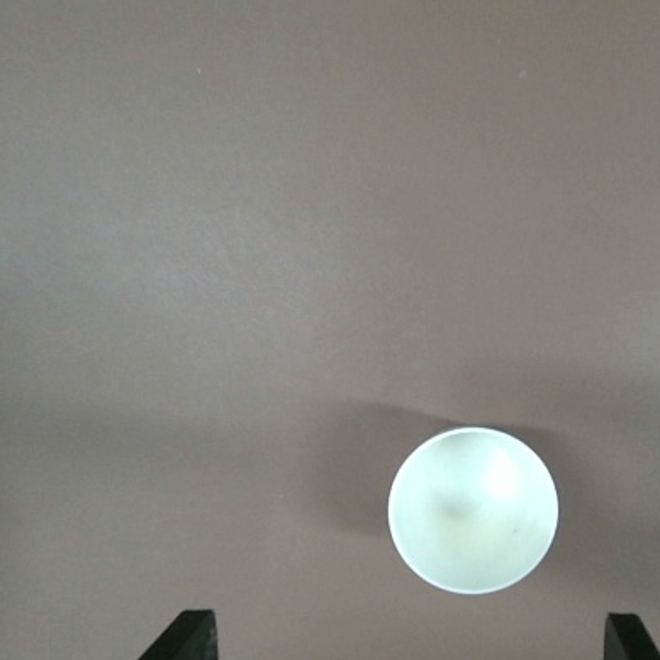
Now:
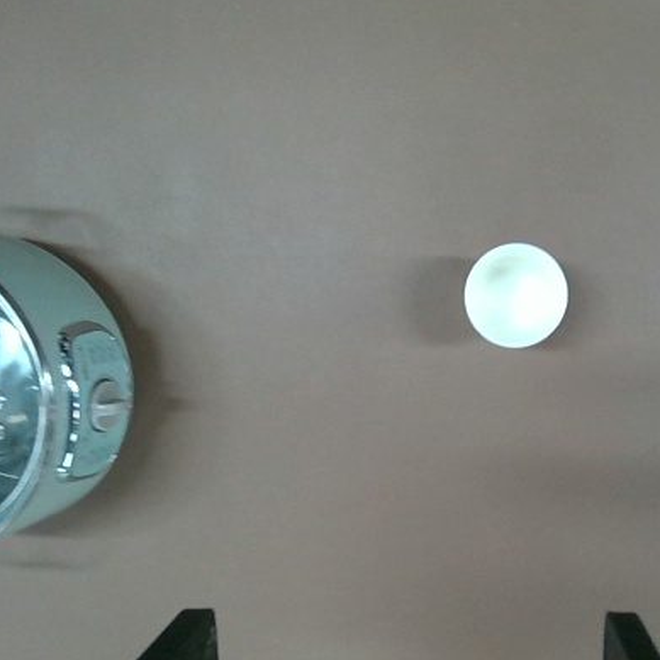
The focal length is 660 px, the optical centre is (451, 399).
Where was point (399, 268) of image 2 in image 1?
[307, 413]
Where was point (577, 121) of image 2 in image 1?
[599, 227]
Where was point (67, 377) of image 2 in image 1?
out of view
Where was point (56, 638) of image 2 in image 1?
out of view
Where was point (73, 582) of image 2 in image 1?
out of view
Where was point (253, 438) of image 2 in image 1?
[55, 639]
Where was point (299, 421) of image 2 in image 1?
[129, 621]
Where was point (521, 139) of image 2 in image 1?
[513, 244]
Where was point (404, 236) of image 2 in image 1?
[320, 366]
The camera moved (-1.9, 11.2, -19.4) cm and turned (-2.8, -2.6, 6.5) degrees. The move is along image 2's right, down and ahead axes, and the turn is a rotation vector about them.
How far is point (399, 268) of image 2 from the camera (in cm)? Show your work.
Same point in image 1: (307, 413)
Lens distortion: small
With the camera's turn undone = (307, 413) rotated by (2.8, 2.6, -6.5) degrees = (339, 395)
Shift in y = 395 − 268 = 127 px
Pixels from centre = 395 − 399 = -4 px
Depth = (focal length × move down − pixels from centre × move ahead) ÷ shift = (660 × 11.2 − (-4) × (-19.4)) ÷ 127 = (7392 − 77.6) ÷ 127 = 7314.4 ÷ 127 = 57.6 cm
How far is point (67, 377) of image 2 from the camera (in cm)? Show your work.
Same point in image 1: out of view, so can't triangulate
Estimated depth ≈ 46.5 cm
